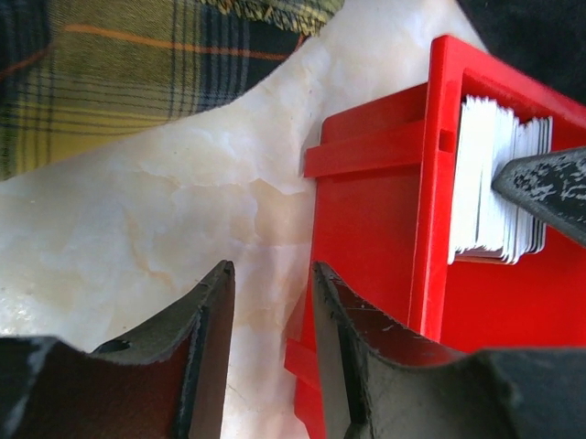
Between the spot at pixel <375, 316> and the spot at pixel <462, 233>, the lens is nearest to the spot at pixel <375, 316>.
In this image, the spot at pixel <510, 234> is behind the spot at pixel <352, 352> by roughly 7.2cm.
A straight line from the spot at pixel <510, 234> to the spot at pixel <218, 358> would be 11.3cm long.
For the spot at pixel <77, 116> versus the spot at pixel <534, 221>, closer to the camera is the spot at pixel <77, 116>.
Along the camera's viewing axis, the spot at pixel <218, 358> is 10.2cm out.
